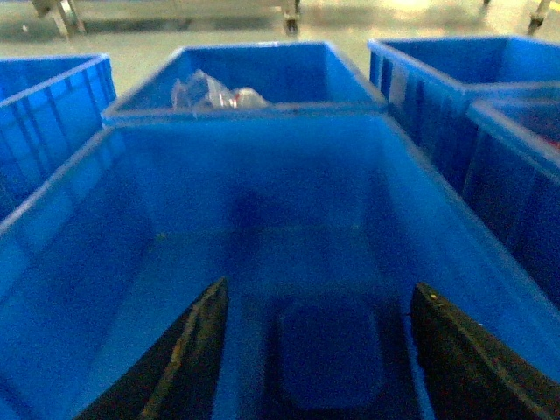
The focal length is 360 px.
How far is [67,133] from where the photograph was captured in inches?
24.69

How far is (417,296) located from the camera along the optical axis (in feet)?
0.298

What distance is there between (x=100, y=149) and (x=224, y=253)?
0.188 m

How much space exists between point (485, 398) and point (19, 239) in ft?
0.936

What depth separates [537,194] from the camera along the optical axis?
1.064ft

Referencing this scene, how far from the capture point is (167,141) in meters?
0.423

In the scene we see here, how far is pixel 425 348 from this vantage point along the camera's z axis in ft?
0.287

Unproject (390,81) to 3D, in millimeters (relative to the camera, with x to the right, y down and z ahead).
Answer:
(207, -276, 713)

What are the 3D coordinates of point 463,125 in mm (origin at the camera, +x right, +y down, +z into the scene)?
(222, -117, 446)

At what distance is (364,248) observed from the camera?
45.5cm

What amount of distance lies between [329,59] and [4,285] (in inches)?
27.92

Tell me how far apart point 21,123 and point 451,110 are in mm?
614

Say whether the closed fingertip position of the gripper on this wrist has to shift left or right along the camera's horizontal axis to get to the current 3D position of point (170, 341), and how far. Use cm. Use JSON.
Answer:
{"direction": "left", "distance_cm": 3.3}

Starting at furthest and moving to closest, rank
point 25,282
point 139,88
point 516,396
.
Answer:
point 139,88, point 25,282, point 516,396

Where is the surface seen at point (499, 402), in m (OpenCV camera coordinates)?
(0.040, 0.035, 0.066)

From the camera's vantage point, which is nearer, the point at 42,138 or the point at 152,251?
the point at 152,251

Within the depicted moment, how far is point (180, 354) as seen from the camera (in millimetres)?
71

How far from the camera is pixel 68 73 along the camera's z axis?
65.2 centimetres

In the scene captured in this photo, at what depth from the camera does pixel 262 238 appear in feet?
1.572

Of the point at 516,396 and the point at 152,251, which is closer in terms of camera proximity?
the point at 516,396

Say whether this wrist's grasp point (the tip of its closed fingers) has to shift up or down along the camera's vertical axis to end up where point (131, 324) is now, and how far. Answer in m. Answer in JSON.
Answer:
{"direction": "down", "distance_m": 0.090}

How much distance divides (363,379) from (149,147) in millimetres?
407

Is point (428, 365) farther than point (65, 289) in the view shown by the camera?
No

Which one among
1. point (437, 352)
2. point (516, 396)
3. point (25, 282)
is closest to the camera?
point (516, 396)

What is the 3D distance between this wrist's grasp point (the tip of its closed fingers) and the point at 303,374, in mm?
24

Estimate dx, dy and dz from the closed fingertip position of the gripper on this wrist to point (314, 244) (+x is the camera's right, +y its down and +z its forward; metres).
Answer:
(0.026, 0.013, 0.367)

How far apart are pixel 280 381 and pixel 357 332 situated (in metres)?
0.022
